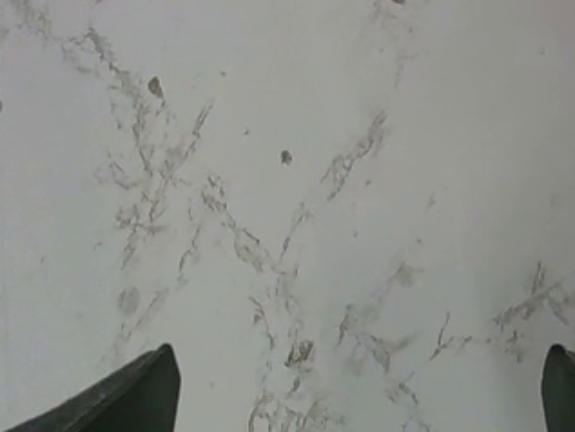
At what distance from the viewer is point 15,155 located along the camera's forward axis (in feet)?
1.333

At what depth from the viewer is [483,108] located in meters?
0.256

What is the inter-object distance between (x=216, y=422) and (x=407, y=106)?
143mm

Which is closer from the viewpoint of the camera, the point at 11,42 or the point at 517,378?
the point at 517,378

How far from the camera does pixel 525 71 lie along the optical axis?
0.251m

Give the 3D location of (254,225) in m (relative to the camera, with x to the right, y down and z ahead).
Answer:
(-0.013, 0.005, 0.298)

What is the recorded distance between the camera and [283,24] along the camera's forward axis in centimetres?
32.6

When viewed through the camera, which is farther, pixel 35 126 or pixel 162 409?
pixel 35 126

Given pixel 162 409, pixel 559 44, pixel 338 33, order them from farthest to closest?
pixel 338 33 → pixel 559 44 → pixel 162 409

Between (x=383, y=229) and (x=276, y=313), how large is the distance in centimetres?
5.4

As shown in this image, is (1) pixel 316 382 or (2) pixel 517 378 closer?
(2) pixel 517 378

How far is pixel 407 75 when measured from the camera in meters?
0.279

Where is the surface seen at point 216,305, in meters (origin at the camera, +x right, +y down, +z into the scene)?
(-0.029, 0.037, 0.296)

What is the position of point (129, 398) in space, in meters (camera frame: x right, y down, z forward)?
(-0.027, 0.031, 0.123)

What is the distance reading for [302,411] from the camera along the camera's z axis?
0.844ft

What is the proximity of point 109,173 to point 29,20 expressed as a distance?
0.459ft

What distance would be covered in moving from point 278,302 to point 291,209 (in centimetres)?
3.8

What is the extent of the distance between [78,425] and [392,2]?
0.236 meters

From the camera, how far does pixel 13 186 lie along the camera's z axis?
399 millimetres

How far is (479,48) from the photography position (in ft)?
0.870

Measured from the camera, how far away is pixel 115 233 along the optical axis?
0.343 m

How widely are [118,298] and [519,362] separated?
18.5cm

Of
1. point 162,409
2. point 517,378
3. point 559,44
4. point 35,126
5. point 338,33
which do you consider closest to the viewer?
point 162,409
